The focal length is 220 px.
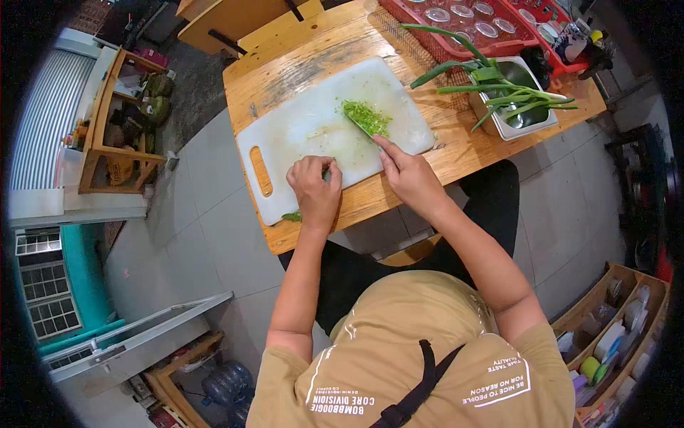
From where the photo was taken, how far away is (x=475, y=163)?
0.382 meters

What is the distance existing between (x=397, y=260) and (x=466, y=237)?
0.926ft

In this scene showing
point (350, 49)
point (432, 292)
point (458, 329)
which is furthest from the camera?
point (350, 49)

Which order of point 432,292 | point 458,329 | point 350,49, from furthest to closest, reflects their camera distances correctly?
point 350,49, point 432,292, point 458,329

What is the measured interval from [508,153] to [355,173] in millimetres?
338

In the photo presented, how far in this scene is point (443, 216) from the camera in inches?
11.89

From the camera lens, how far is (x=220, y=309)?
49.87 inches

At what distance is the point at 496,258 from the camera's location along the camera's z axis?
10.87 inches

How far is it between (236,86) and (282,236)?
0.451 meters

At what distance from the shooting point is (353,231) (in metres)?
1.070

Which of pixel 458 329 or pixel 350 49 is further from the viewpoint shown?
pixel 350 49

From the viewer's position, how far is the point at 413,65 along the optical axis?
40.2 cm

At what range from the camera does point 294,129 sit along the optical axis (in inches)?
17.67

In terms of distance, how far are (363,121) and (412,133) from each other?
0.098 meters

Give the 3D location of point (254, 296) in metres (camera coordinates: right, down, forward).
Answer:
(-0.592, 0.534, 1.252)

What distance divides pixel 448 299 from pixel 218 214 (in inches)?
54.74

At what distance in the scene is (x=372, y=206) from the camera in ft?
1.395

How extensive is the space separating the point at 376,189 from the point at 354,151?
3.41 inches

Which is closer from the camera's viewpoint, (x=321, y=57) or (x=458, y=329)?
(x=458, y=329)

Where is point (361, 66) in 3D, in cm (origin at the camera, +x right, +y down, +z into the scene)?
(3.4, -33.6, 42.0)

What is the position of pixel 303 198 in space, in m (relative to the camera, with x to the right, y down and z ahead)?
(-0.076, -0.025, 0.378)

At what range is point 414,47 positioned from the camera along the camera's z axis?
0.399 meters
